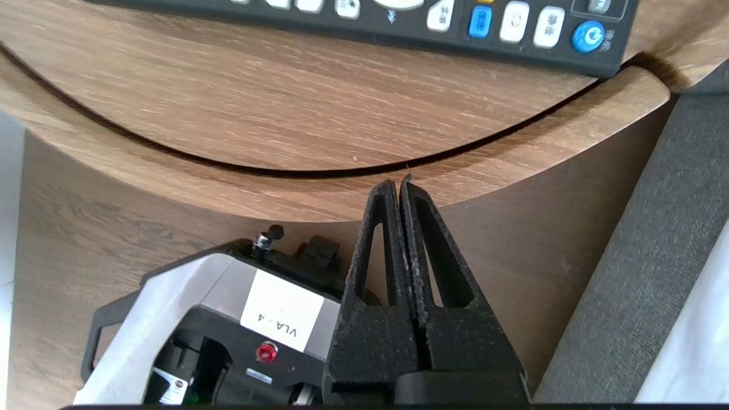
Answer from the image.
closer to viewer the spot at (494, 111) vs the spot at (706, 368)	The spot at (494, 111)
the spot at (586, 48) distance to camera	0.111m
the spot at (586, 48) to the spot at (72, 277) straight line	1.082m
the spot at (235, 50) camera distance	0.142m
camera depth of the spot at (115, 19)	0.146m
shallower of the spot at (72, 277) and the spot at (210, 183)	The spot at (210, 183)
